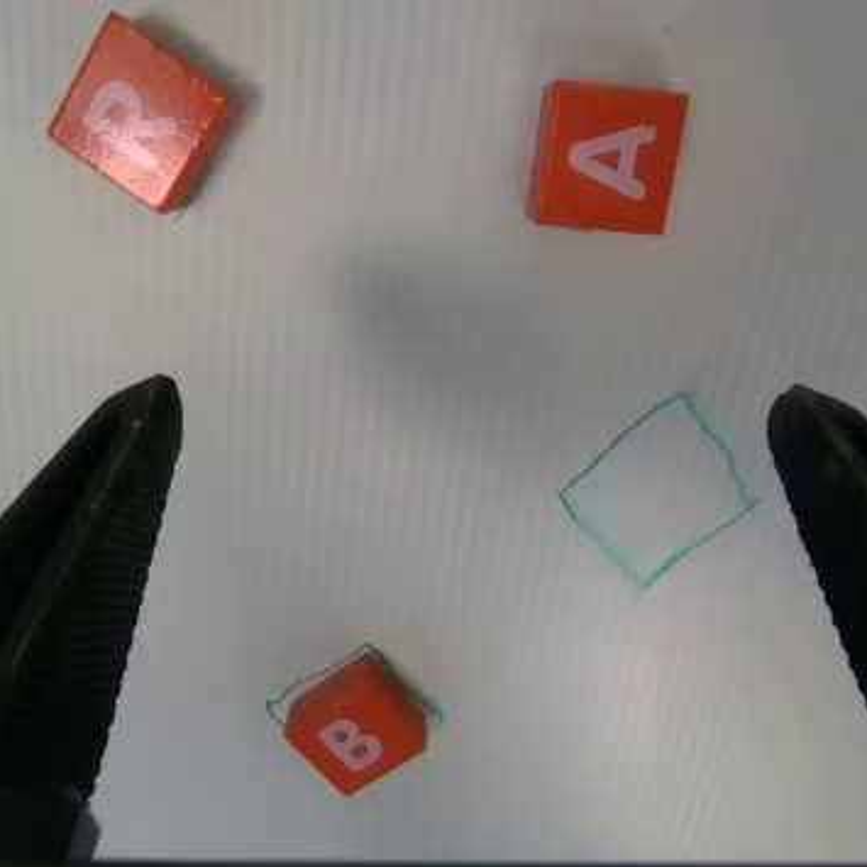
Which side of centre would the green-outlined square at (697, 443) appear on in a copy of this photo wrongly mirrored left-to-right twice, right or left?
Right
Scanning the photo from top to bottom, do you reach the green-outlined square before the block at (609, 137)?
No
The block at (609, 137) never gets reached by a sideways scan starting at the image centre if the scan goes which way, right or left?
Left
